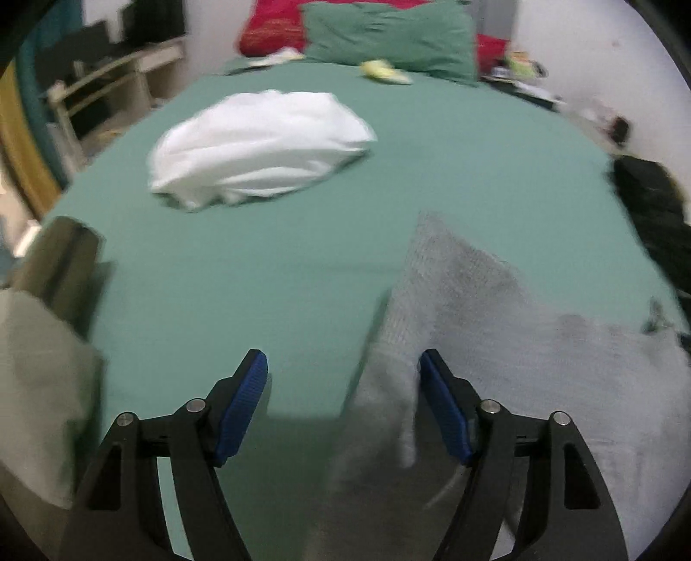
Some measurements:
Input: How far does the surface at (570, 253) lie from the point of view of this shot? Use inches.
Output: Its depth is about 7.8 in.
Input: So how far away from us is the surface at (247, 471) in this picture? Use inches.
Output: About 4.2 in.
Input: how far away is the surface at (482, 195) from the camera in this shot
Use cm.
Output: About 23.8 cm.
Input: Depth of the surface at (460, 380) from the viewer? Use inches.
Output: Close to 3.5 in.
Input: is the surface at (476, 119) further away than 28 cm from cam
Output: Yes
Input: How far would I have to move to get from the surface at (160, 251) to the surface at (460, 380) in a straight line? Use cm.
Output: I get 22.9 cm.
